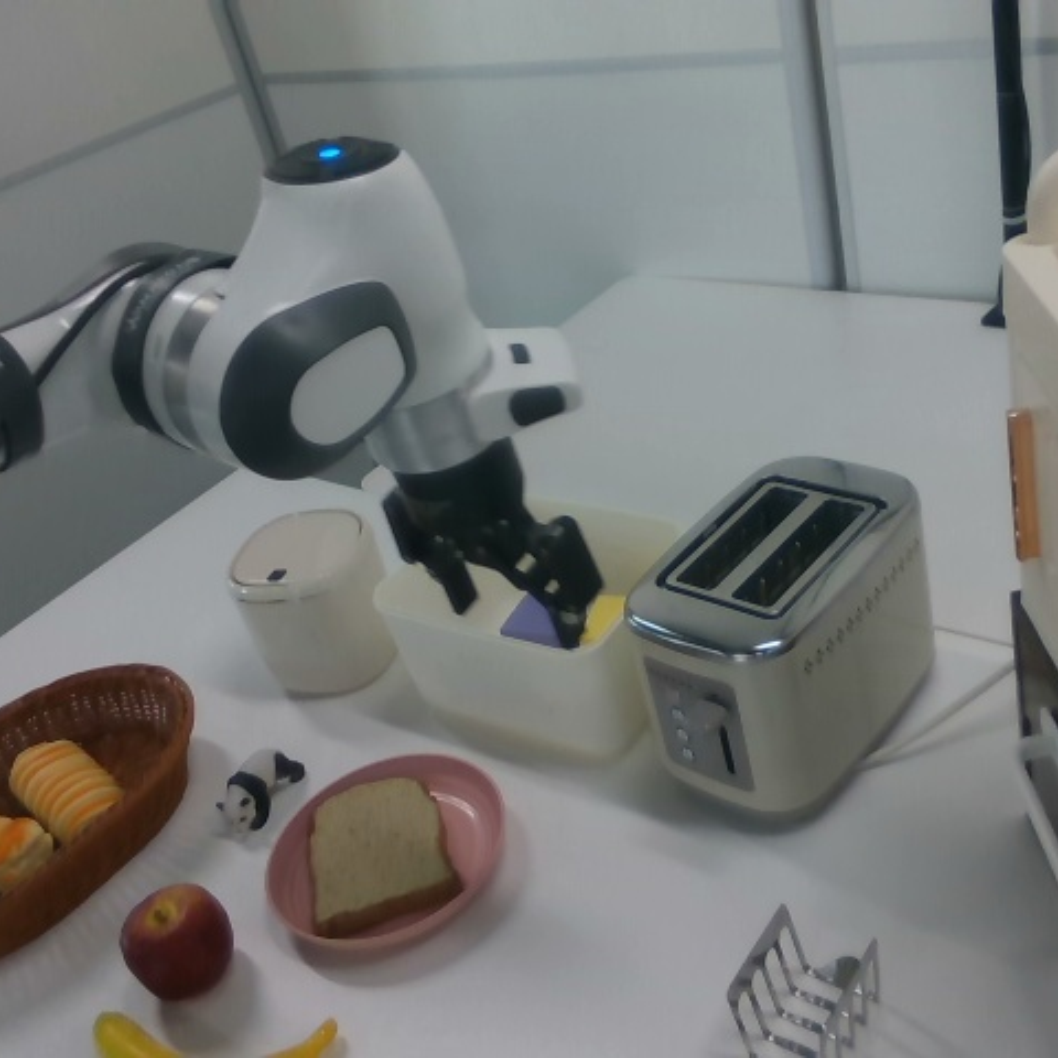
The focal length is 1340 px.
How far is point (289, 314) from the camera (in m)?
0.64
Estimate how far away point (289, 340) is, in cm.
63.4
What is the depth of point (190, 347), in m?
0.65
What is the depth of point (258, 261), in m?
0.65
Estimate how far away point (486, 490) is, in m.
0.78
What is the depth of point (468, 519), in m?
0.79
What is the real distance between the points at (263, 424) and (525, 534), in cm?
21.6
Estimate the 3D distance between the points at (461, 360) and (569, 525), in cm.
13.1
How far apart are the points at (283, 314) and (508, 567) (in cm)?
24.6
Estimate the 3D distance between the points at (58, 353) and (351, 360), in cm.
15.4
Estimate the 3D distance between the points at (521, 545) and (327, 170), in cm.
25.9
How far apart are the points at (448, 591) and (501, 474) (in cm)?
14.3
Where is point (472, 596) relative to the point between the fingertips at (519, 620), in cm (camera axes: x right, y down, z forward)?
-3.3, -1.5, 2.5
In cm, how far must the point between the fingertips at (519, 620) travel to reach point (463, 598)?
4.4
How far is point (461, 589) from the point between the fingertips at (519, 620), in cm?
4.6
